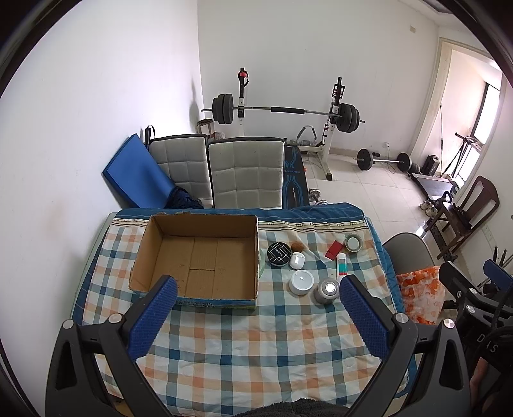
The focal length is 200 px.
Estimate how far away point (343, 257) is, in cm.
57.4
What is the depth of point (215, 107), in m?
1.600
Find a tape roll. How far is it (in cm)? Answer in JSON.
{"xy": [353, 243], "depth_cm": 59.8}
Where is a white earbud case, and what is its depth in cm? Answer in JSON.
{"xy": [297, 260], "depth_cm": 57.6}
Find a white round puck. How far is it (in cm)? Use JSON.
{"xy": [301, 281], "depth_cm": 51.5}
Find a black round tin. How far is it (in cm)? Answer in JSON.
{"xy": [278, 254], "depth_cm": 58.4}
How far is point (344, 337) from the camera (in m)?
0.420
